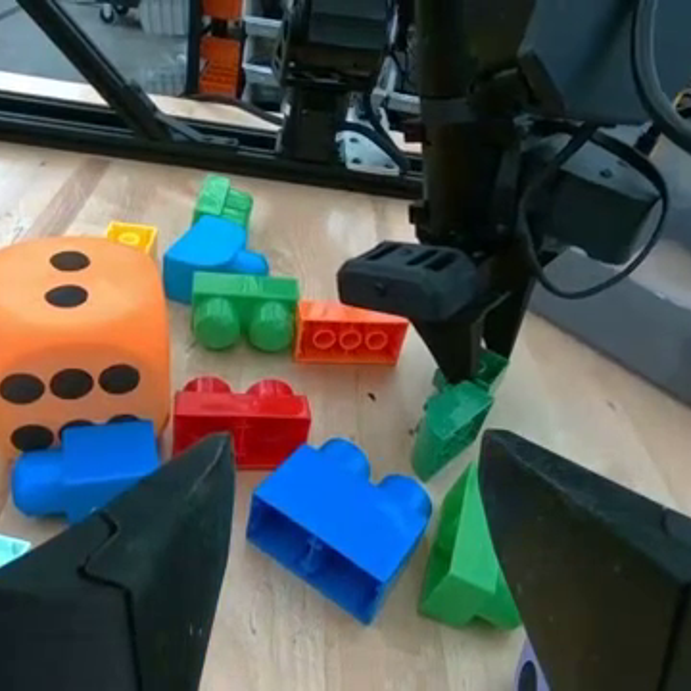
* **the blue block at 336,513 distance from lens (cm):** 25.2
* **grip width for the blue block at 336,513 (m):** 0.065
